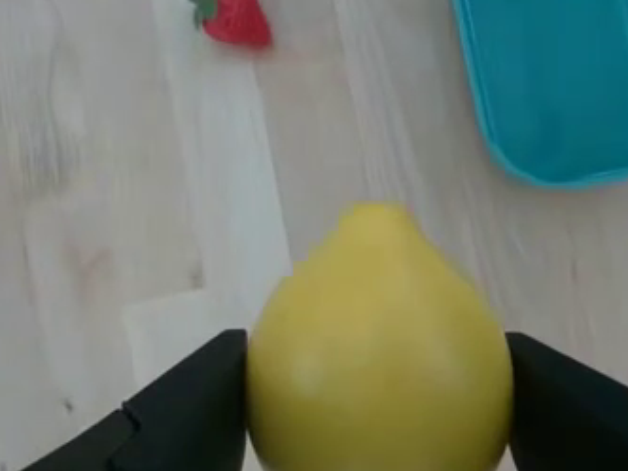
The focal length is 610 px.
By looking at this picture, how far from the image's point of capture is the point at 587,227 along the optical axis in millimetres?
300

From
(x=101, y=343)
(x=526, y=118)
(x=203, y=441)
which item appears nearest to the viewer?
(x=203, y=441)

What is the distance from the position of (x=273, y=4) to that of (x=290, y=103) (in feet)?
0.174

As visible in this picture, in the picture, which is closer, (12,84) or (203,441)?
(203,441)

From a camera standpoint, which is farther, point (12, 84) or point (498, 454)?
point (12, 84)

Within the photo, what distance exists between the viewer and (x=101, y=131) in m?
0.332

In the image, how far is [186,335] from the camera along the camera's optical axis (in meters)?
0.320

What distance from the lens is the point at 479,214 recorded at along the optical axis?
12.06 inches

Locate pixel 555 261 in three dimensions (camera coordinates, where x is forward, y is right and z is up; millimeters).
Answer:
(301, 120, -13)

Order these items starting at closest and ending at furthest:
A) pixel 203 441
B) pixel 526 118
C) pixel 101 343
pixel 203 441, pixel 526 118, pixel 101 343

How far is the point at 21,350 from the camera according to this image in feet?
1.080

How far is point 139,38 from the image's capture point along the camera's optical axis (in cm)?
33.3

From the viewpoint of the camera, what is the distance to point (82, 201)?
0.331 m

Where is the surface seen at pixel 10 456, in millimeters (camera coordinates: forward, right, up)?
(326, -163, -119)

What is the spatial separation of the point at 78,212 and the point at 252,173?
9.7cm

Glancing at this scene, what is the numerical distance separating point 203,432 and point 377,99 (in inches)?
10.30

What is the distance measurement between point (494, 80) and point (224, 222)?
0.155 m

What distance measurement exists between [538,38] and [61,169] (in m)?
0.257

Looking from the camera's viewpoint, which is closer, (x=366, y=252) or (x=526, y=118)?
(x=366, y=252)

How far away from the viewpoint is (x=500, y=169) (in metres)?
0.306

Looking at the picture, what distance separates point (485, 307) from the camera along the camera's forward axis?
0.094 metres

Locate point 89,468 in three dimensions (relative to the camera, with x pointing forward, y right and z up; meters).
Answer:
(0.061, -0.023, -0.024)

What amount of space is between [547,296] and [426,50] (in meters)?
0.138
